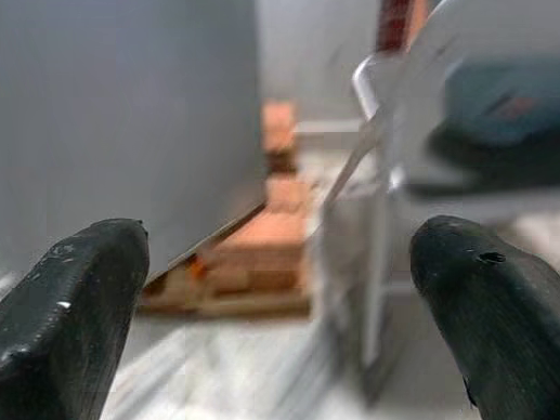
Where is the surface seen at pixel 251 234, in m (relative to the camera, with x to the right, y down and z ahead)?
(-0.057, 0.048, 0.857)

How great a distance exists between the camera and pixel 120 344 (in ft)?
0.28

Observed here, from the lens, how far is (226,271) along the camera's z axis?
90.9cm

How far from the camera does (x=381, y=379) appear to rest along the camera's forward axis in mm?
858

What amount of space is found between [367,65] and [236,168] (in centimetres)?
33.1

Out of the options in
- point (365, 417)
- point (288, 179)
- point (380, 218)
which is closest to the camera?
point (380, 218)

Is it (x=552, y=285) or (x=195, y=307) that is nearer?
(x=552, y=285)

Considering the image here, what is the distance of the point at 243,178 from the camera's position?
0.91 m

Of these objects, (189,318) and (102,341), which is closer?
(102,341)

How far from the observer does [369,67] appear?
2.888 feet

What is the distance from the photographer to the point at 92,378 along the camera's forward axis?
0.229ft

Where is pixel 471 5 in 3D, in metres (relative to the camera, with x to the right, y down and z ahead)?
(0.183, -0.196, 0.434)

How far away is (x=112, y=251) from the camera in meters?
0.08

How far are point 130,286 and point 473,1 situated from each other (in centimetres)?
45.5

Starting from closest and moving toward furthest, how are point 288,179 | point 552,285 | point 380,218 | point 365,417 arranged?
point 552,285, point 380,218, point 365,417, point 288,179

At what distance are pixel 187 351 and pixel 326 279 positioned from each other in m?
0.34

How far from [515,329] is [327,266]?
38.43 inches

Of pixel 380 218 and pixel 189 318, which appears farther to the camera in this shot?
pixel 189 318

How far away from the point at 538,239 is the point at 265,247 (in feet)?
2.22

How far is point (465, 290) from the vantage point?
81 mm

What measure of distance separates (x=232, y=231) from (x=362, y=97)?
35.6 cm

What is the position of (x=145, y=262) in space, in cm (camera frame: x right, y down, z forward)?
(-3.2, 1.2, 10.1)

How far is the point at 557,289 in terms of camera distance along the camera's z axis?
0.07 metres
